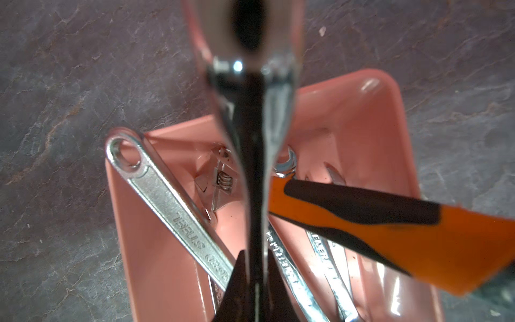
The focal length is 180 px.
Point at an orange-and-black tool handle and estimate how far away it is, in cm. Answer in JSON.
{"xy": [448, 245], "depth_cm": 5.8}
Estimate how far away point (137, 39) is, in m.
0.20
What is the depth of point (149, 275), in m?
0.12
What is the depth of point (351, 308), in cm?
15.0
